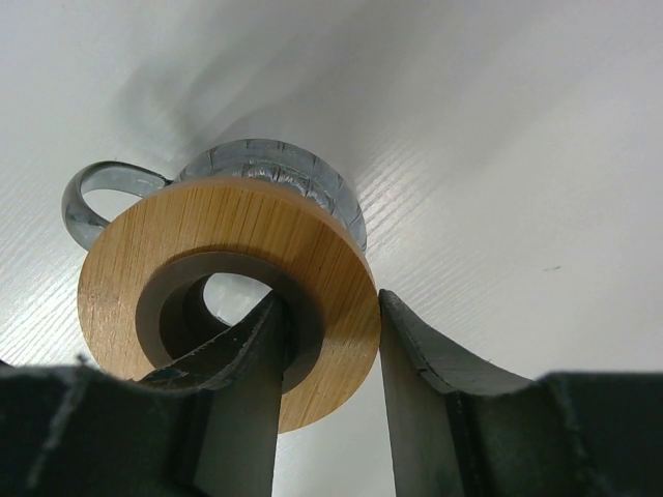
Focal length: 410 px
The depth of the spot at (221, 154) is 20.0 centimetres.
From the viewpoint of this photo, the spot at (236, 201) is 12.3 centimetres away.
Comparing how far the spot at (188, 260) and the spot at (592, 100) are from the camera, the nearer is the spot at (188, 260).
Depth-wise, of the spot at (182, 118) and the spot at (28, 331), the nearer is the spot at (182, 118).
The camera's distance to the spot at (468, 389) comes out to 6.0 centimetres.
